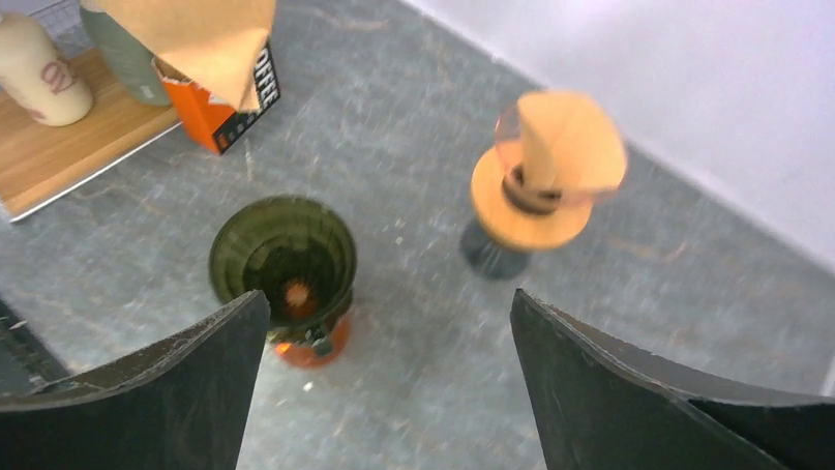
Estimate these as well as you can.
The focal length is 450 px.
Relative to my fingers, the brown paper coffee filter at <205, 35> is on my left.
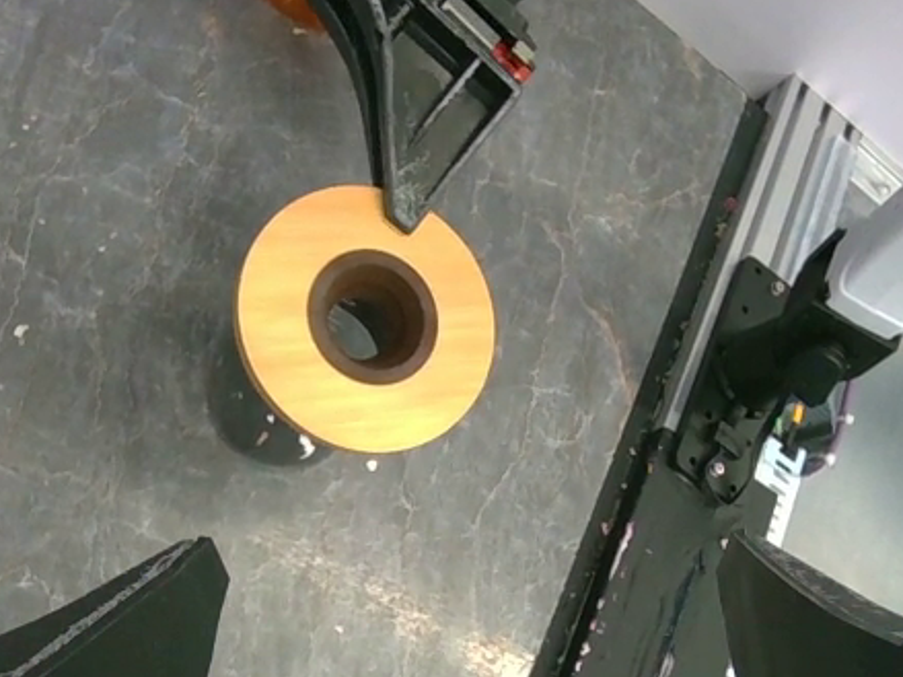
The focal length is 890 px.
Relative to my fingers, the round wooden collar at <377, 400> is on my left.
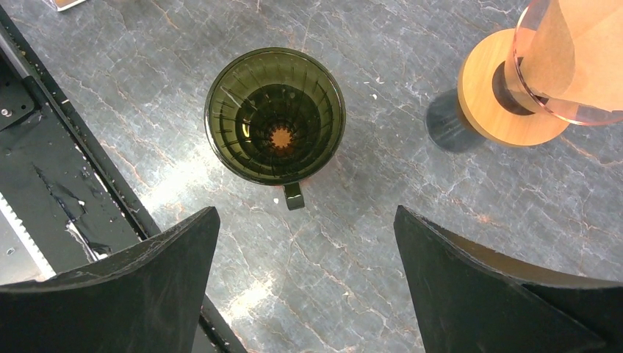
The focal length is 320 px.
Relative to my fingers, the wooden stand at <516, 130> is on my right.
